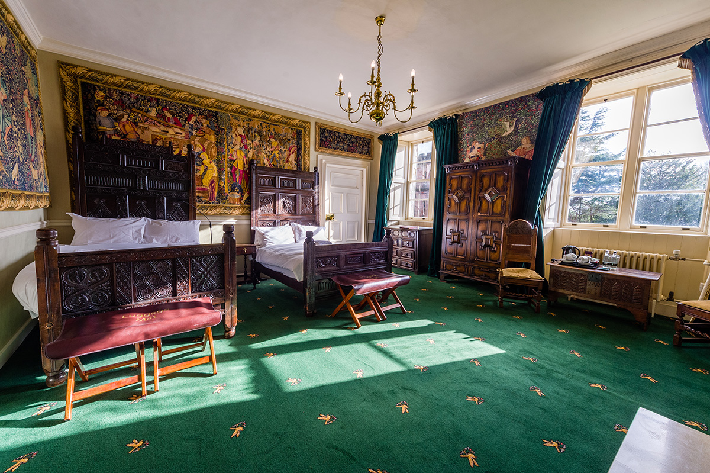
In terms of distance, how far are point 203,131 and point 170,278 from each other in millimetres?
3305

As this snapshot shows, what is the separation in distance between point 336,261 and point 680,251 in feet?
14.4

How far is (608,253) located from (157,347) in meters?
5.57

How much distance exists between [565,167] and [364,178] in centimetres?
414

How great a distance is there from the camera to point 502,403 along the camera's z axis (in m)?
2.05

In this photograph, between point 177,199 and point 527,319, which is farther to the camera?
point 177,199

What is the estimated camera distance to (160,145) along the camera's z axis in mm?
4547

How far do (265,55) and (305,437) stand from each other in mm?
4491

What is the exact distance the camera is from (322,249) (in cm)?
369

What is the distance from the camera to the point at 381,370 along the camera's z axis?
2.45 metres

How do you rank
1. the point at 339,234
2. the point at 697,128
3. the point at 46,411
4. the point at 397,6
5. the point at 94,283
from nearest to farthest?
the point at 46,411, the point at 94,283, the point at 397,6, the point at 697,128, the point at 339,234

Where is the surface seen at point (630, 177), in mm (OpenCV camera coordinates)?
(3977, -846, 4121)

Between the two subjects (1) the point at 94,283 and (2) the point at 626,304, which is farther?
(2) the point at 626,304

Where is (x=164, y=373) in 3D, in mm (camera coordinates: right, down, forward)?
(-1475, 1060, 2213)

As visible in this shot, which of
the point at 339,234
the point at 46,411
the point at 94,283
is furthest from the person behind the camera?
the point at 339,234

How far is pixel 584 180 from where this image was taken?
4.59 metres

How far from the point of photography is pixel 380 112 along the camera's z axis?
10.1 ft

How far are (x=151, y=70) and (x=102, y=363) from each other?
4.26 meters

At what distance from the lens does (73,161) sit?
3.91 metres

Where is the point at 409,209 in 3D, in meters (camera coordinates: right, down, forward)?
(1.40, -0.68, 7.29)

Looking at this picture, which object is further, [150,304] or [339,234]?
[339,234]

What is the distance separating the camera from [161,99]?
4.58m

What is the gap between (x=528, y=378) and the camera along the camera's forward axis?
2373 mm
